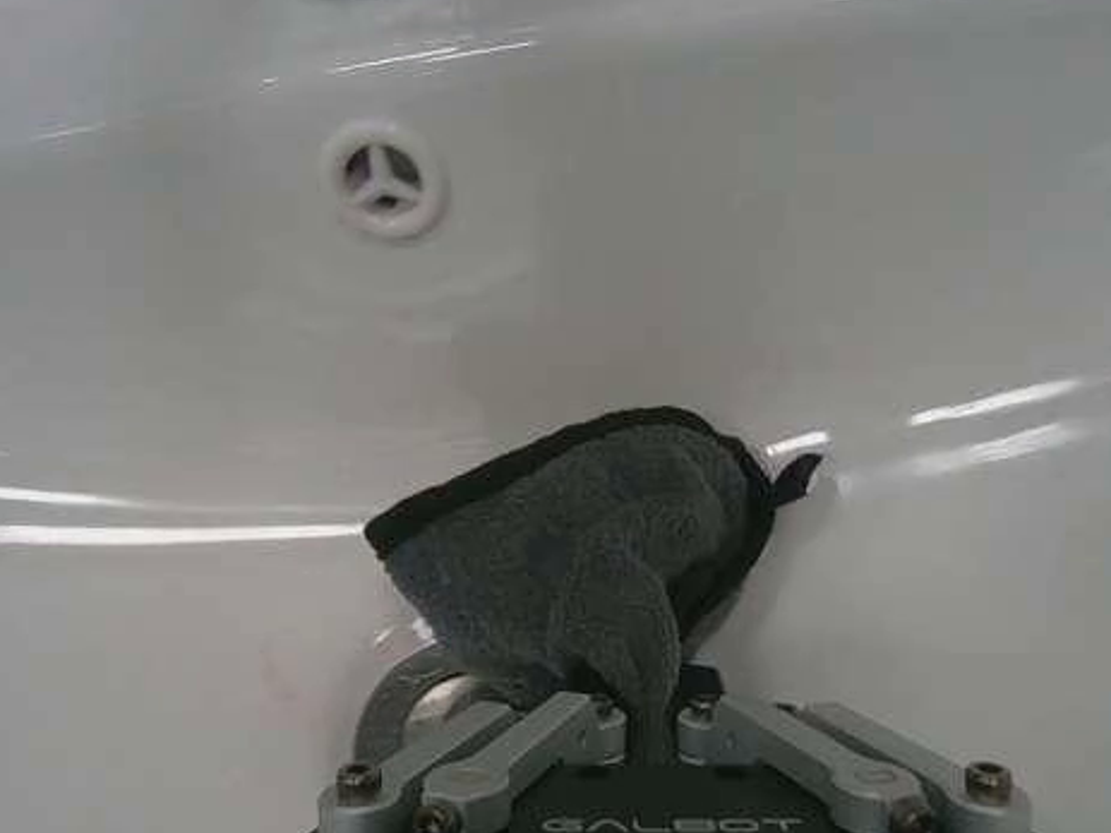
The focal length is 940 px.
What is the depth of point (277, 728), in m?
0.24
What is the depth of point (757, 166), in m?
0.20
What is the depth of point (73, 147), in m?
0.21
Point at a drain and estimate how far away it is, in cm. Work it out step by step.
Position in the image: (382, 174)
Endpoints: (358, 123), (410, 236)
Span in pixels = √((410 − 358)² + (236 − 123)²) = 124 px
Actual span ≈ 2.7 cm
Depth = focal length × actual span / span in pixels = 940 × 2.7 / 124 = 20.5 cm
